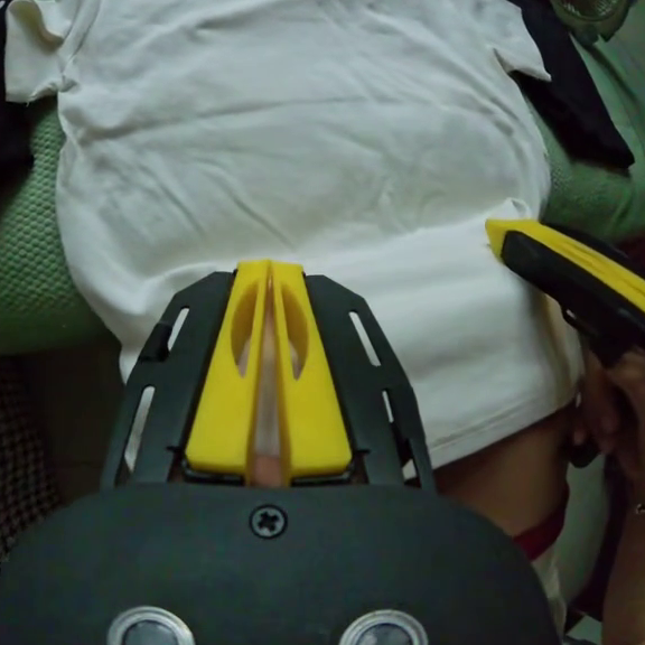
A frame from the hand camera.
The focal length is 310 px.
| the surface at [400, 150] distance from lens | 26.9 cm |
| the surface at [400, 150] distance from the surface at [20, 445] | 90.7 cm |
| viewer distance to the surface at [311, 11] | 26.0 cm |
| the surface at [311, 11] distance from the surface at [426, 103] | 18.4 cm |
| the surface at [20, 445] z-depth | 47.2 cm |
